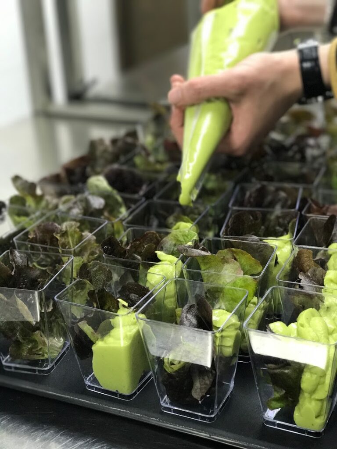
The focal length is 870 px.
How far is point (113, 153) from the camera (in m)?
0.815
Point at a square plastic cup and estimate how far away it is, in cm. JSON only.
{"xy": [192, 349], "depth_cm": 49.6}
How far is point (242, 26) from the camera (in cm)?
69.8
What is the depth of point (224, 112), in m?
0.654
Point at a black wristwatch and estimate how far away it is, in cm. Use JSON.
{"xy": [311, 73], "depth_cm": 68.3}
